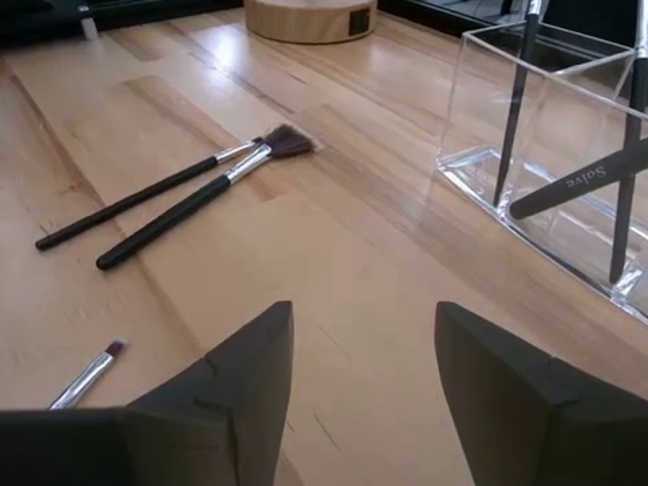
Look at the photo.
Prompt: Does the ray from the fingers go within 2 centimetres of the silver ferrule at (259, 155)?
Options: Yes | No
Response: No

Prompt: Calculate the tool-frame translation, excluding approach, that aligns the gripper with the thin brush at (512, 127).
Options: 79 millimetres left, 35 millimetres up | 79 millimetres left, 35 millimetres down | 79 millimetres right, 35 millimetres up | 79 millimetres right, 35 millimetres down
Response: 79 millimetres right, 35 millimetres up

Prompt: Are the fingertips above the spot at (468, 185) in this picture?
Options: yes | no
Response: no

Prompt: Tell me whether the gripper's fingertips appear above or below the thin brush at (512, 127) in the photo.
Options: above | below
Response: below

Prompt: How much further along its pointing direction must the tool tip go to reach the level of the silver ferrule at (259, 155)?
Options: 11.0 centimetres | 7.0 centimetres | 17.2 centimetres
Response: 17.2 centimetres

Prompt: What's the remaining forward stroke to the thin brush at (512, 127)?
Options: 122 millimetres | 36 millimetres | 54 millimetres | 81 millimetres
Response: 122 millimetres

